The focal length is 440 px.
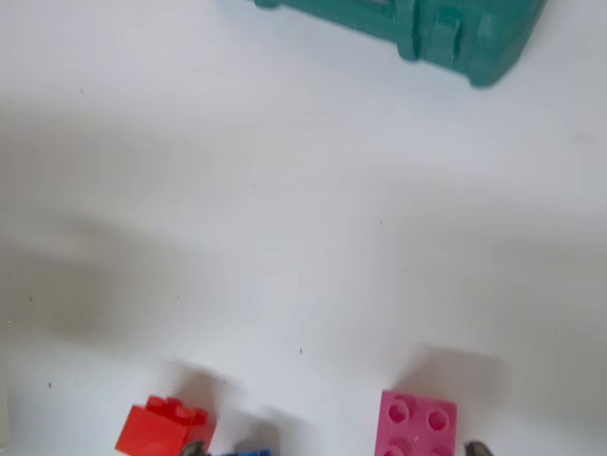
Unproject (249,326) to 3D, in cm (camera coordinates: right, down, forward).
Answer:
(-2.9, 5.0, 24.5)

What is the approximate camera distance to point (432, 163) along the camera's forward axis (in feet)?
0.840

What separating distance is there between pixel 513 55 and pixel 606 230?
10.7cm

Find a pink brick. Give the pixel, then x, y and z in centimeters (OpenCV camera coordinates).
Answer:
(414, 441), at (4.6, 8.2, 17.8)

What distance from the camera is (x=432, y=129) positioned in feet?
0.868

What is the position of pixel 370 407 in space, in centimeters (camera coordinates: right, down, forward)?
(3.4, 8.3, 21.7)

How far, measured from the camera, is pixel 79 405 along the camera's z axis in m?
0.250

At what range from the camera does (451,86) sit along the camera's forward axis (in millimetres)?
273

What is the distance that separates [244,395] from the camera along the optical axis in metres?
0.232

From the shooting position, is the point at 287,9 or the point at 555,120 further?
the point at 287,9

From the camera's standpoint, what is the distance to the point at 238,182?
279 millimetres

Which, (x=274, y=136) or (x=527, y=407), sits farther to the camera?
(x=274, y=136)

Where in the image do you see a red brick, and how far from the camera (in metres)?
[163,436], 0.206 metres

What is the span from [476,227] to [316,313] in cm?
9.8

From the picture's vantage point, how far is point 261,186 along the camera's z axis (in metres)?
0.275

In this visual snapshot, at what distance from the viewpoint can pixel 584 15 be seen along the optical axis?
0.271 meters

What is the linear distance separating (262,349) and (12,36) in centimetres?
33.2

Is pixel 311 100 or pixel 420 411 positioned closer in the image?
pixel 420 411

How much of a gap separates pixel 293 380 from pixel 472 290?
0.103 metres
